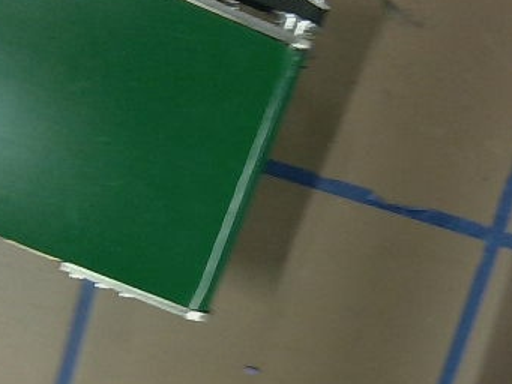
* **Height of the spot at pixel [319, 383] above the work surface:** 0.0 in.
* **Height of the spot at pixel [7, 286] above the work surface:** 0.0 in.
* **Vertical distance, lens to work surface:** 17.1 in.
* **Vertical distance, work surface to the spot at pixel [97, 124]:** 2.7 in.
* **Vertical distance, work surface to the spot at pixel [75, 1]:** 2.6 in.
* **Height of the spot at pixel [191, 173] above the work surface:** 2.7 in.
